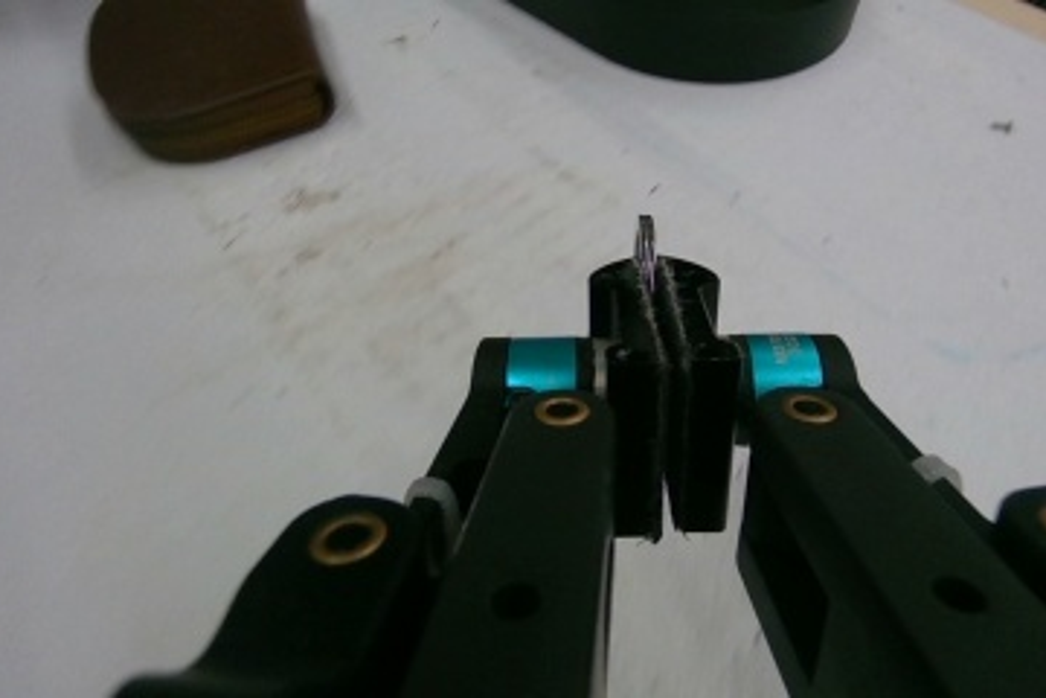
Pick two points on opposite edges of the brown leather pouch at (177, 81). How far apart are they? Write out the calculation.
Real span ≈ 8.9 cm
Endpoints: (94, 81), (326, 81)
Span in pixels = 326 − 94 = 232 px
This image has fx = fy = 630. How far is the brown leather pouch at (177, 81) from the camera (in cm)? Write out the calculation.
Depth = focal length × real span / span in pixels = 630 × 8.9 / 232 = 24.2 cm
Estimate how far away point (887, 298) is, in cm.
21.1
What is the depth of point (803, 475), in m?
0.068
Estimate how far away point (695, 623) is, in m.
0.152
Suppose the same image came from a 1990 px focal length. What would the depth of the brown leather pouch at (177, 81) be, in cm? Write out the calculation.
Depth = focal length × real span / span in pixels = 1990 × 8.9 / 232 = 76.3 cm
